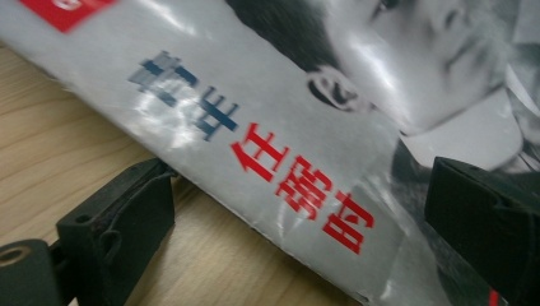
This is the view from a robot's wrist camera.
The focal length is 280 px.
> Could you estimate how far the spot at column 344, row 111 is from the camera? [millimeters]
102 millimeters
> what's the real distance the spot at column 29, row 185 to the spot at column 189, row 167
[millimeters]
60 millimeters
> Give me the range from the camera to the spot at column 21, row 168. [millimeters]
94 millimeters
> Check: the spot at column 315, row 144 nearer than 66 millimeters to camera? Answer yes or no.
No
